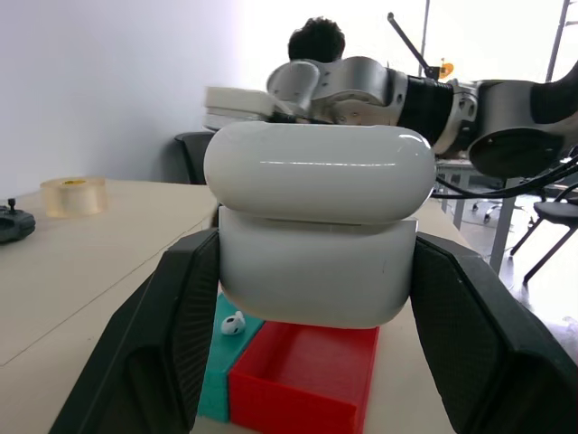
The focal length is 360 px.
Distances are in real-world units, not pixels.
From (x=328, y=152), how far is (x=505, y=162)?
0.950 ft

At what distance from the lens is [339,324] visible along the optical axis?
92mm

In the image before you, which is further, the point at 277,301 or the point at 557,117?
the point at 557,117

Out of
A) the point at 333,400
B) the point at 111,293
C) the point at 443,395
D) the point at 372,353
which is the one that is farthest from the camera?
the point at 111,293

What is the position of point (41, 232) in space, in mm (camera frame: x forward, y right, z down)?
(579, -401, 22)

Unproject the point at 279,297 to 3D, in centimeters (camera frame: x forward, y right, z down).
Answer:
(9.2, -0.2, 2.0)

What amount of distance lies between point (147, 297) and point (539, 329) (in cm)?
7.0

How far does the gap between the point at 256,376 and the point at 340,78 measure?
0.777 ft

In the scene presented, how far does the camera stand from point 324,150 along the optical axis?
81 millimetres

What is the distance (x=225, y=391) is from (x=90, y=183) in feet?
1.96

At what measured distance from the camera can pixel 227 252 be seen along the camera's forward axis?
93 millimetres

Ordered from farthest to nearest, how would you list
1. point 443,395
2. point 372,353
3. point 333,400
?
1. point 372,353
2. point 333,400
3. point 443,395

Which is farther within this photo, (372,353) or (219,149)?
(372,353)

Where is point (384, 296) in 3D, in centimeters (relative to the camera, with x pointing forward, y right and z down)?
(8.8, 2.4, 1.9)

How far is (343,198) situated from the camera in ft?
0.26

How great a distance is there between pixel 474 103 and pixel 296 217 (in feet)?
0.92

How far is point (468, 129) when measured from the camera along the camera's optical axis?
11.87 inches

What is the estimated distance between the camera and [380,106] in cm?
29.5

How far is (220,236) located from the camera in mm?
95

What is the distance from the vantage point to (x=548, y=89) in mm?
277

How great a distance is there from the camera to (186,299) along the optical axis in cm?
6.9

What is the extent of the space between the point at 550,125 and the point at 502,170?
0.05 m

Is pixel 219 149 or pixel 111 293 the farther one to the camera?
pixel 111 293
